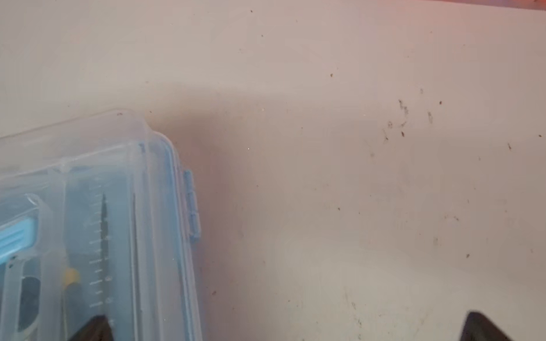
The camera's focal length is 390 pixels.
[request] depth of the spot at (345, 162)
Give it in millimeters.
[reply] 365mm or so.
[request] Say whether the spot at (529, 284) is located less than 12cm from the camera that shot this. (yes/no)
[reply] No
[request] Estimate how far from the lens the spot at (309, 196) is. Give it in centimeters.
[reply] I'd say 35.4cm.
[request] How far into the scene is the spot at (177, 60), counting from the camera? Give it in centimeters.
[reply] It's 43.4cm away.
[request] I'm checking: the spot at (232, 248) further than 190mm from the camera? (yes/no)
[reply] Yes
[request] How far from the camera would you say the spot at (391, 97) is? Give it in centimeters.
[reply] Looks like 39.2cm.
